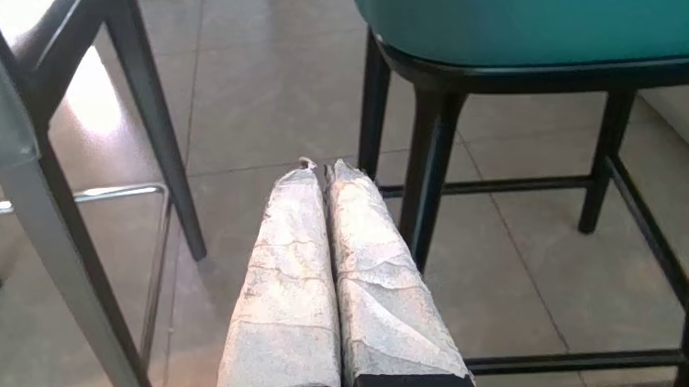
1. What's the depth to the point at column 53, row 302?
103.5 centimeters
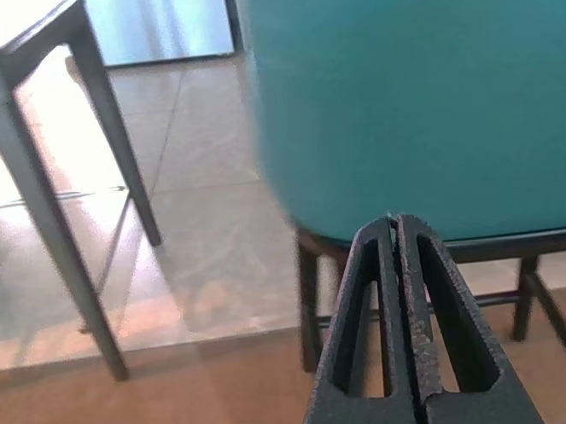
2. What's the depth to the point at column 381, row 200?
36.4 centimeters
